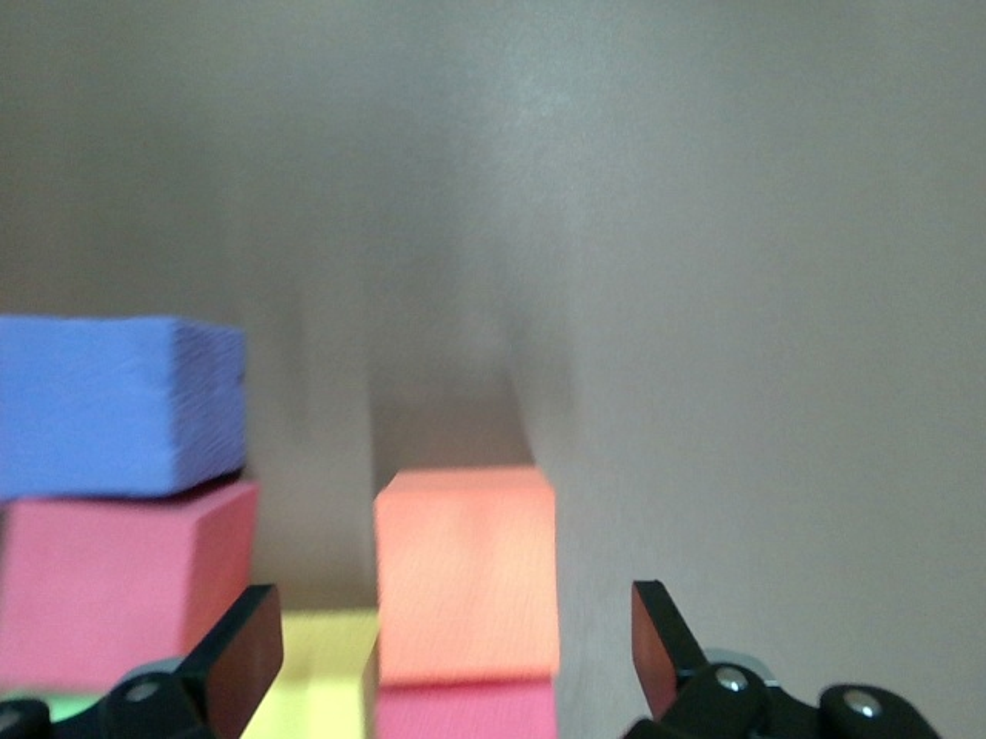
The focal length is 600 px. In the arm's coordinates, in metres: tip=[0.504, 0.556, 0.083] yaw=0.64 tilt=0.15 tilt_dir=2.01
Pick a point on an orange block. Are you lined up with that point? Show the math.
Orange block: at (464, 535)
Going straight down, the gripper lands at: (459, 565)
Error right in the image ~ 0.002 m
Error up in the image ~ 0.009 m
Image right, in the arm's axes = (cos(yaw), sin(yaw)) = (cos(0.64), sin(0.64)) = (0.802, 0.597)
Image up, in the arm's axes = (-sin(yaw), cos(yaw)) = (-0.597, 0.802)
Move = error right * image right + error up * image up = 0.002 * (0.802, 0.597) + 0.009 * (-0.597, 0.802) = (-0.004, 0.008) m
Goal = tip + move = (0.504, 0.556) + (-0.004, 0.008) = (0.500, 0.564) m
Distance to move = sqrt((-0.004)**2 + 0.008**2) = 0.009 m
Lined up (within 0.02 m)? 0.009 < 0.02, so yes
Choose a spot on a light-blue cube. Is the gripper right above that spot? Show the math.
Light-blue cube: at (120, 407)
Going straight down, the gripper lands at: (459, 565)
Error right in the image ~ -0.110 m
Error up in the image ~ 0.050 m
Image right, in the arm's axes = (cos(yaw), sin(yaw)) = (cos(0.64), sin(0.64)) = (0.802, 0.597)
Image up, in the arm's axes = (-sin(yaw), cos(yaw)) = (-0.597, 0.802)
Move = error right * image right + error up * image up = -0.110 * (0.802, 0.597) + 0.050 * (-0.597, 0.802) = (-0.118, -0.026) m
Goal = tip + move = (0.504, 0.556) + (-0.118, -0.026) = (0.386, 0.530) m
Distance to move = sqrt((-0.118)**2 + (-0.026)**2) = 0.121 m
Lined up (within 0.02 m)? 0.121 >= 0.02, so no
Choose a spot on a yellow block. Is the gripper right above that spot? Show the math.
Yellow block: at (319, 696)
Going straight down, the gripper lands at: (459, 565)
Error right in the image ~ -0.045 m
Error up in the image ~ -0.042 m
Image right, in the arm's axes = (cos(yaw), sin(yaw)) = (cos(0.64), sin(0.64)) = (0.802, 0.597)
Image up, in the arm's axes = (-sin(yaw), cos(yaw)) = (-0.597, 0.802)
Move = error right * image right + error up * image up = -0.045 * (0.802, 0.597) + (-0.042) * (-0.597, 0.802) = (-0.011, -0.061) m
Goal = tip + move = (0.504, 0.556) + (-0.011, -0.061) = (0.493, 0.495) m
Distance to move = sqrt((-0.011)**2 + (-0.061)**2) = 0.062 m
Lined up (within 0.02 m)? 0.062 >= 0.02, so no
